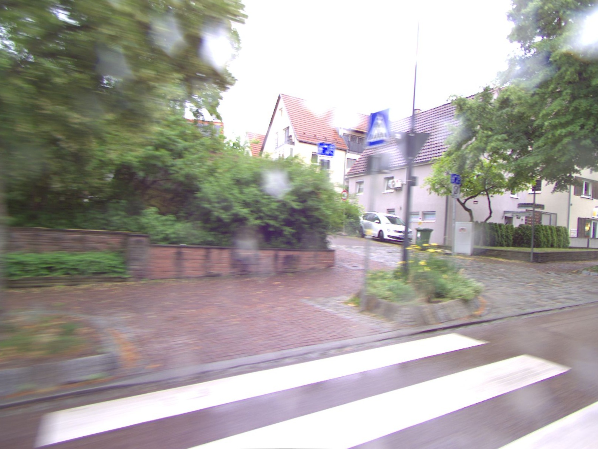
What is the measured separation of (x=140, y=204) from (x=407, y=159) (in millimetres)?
7693

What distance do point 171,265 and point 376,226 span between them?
51.0 feet

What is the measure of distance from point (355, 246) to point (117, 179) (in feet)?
32.5

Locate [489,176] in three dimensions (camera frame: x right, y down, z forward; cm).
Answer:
(1009, -247, 1986)

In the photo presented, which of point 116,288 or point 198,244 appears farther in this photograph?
point 198,244

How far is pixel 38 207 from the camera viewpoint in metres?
8.60

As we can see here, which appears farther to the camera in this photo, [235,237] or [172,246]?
[235,237]

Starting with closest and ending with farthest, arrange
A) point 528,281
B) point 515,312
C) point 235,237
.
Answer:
point 515,312, point 235,237, point 528,281

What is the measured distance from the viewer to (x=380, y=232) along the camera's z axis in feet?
71.3

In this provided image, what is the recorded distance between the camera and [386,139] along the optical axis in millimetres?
5857

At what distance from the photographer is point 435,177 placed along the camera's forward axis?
1931 cm

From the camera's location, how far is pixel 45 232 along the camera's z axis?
7.96m

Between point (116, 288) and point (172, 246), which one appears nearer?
point (116, 288)

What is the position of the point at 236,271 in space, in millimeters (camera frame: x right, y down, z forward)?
(-1610, 1147, 9381)

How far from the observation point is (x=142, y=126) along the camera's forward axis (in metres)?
4.95

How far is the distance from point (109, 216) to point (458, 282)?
26.8 ft

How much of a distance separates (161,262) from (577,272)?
517 inches

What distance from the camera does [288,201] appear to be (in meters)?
9.40

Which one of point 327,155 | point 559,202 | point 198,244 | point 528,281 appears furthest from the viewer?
point 559,202

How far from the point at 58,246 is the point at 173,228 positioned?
2509mm

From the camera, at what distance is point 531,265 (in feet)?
44.4

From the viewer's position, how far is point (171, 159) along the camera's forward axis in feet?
31.8

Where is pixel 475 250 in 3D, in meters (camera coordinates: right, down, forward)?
(8.22, 1.15, 17.41)
